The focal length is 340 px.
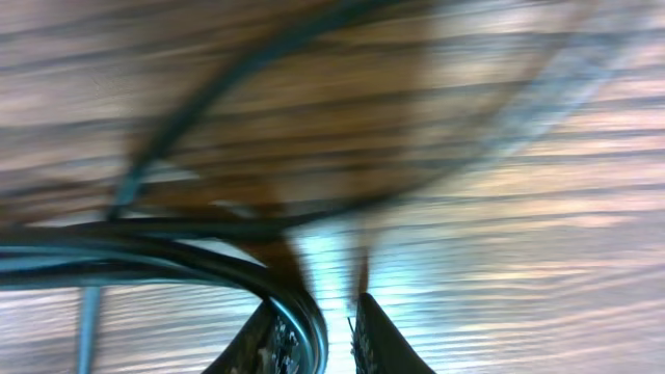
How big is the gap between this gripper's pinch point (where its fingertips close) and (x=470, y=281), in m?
0.041

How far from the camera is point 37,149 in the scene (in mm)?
70

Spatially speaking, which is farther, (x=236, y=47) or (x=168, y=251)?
(x=168, y=251)

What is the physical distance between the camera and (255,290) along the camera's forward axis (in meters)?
0.092

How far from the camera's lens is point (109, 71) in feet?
0.206

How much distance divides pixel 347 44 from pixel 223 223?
50 millimetres

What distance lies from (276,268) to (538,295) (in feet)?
0.258

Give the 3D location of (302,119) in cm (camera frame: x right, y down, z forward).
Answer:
(-0.5, -1.4, 7.0)

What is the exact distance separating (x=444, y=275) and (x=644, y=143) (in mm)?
56

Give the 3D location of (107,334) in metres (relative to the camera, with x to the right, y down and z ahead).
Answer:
(-0.067, 0.045, 0.101)

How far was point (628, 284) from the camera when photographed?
100mm

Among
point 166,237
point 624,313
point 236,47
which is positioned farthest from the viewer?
point 624,313

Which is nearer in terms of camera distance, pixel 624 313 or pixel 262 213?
pixel 262 213

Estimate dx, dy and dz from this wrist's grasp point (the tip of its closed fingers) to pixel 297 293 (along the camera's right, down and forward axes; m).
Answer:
(-0.009, -0.004, 0.000)

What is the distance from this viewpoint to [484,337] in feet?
0.360

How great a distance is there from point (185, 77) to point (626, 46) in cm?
8.5

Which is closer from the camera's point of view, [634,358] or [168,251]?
[168,251]

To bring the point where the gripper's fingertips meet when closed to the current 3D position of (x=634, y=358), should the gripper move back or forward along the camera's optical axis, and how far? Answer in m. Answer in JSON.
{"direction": "forward", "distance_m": 0.025}

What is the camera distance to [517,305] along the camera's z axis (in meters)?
0.103

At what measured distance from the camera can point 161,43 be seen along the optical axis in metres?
0.061

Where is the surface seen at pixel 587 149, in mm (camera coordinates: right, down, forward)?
(59, -8, 76)

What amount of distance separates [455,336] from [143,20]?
11.8cm

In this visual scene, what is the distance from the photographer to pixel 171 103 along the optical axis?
2.62 inches

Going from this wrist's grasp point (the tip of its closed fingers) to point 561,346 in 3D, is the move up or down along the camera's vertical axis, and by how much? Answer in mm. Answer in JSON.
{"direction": "down", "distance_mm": 20}

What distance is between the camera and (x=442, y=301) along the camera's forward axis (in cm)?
10.0

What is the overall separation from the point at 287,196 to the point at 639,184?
86 mm

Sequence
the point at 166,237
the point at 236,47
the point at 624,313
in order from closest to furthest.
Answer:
the point at 236,47
the point at 166,237
the point at 624,313
